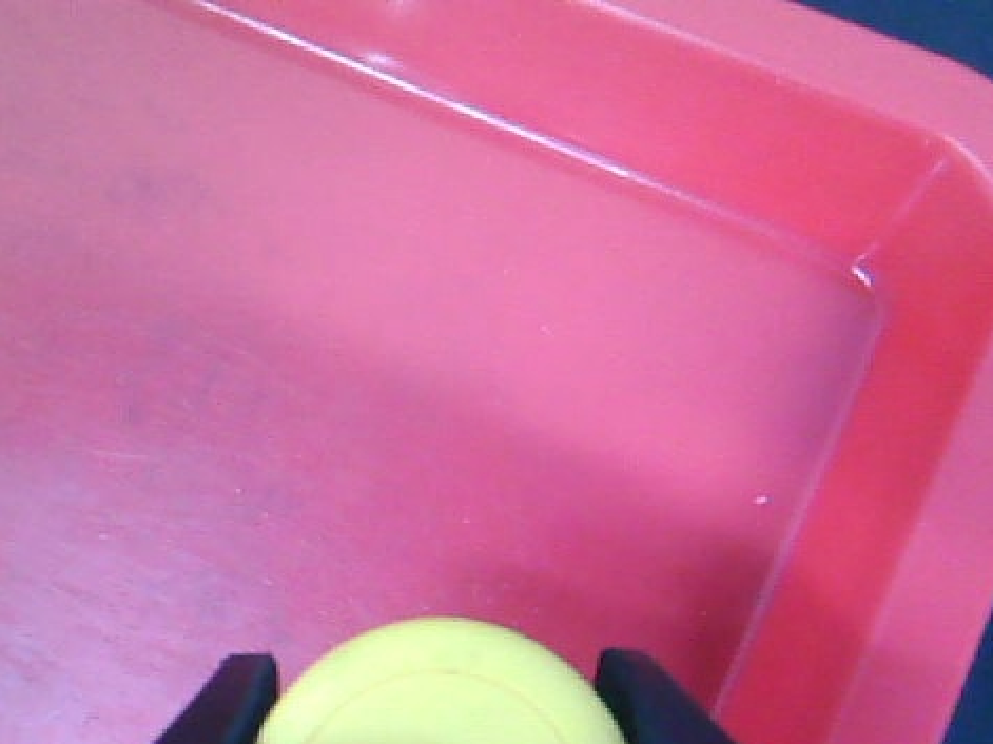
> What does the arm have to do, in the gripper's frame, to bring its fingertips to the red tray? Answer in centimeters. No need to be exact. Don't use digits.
left by five centimetres, up by two centimetres and forward by ten centimetres
